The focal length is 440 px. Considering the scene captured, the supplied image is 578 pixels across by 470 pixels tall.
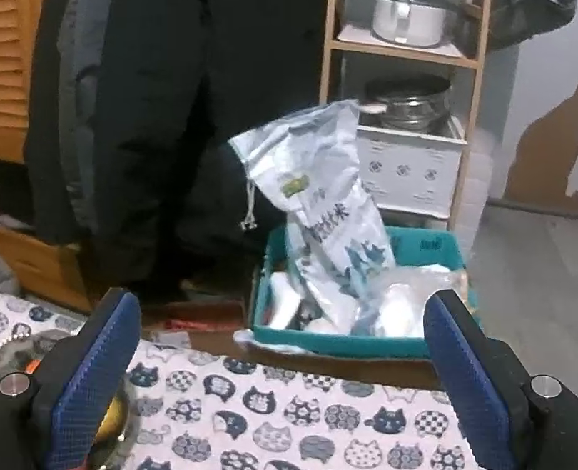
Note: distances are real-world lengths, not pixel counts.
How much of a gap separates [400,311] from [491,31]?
57.0 centimetres

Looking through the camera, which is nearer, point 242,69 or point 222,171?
point 242,69

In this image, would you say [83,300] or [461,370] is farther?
[83,300]

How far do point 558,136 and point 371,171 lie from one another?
113.6cm

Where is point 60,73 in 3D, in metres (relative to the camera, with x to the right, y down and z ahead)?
(-0.379, -0.257, 0.620)

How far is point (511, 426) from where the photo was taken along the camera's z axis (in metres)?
0.07

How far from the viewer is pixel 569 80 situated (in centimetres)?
133.6

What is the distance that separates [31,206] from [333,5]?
0.90m

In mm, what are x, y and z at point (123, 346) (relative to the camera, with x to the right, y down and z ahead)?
(-40, 28, 101)

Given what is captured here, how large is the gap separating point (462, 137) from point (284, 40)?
376mm

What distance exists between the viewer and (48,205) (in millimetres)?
747

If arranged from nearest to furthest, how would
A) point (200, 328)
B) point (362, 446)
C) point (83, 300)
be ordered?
point (362, 446) < point (200, 328) < point (83, 300)

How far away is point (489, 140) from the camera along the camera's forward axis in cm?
107.8

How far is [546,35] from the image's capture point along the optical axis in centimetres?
127.0

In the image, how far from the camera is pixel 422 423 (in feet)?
1.56

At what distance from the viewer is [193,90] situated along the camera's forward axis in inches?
24.87

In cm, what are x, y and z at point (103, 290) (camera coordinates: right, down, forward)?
(-46.7, 14.9, 104.1)

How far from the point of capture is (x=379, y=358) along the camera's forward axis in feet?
2.08

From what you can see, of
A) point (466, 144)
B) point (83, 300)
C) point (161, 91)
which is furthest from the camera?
point (83, 300)

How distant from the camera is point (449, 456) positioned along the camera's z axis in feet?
1.46

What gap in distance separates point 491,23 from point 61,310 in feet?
3.99

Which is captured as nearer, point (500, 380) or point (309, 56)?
point (500, 380)

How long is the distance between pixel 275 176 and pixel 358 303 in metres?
0.24
